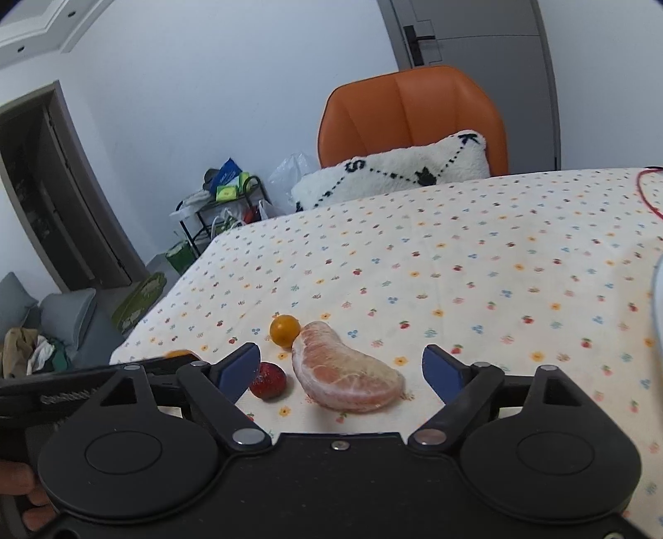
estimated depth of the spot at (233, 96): 158 centimeters
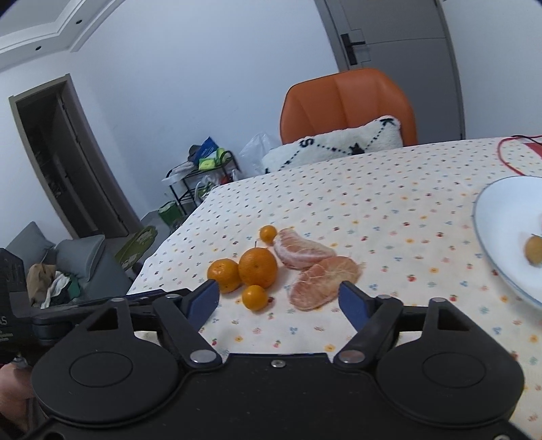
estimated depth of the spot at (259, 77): 163 centimeters
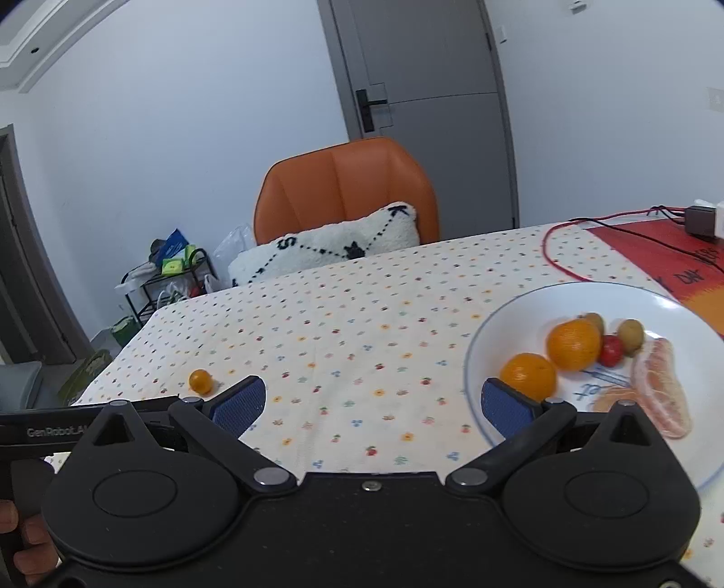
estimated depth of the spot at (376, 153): 85 centimeters
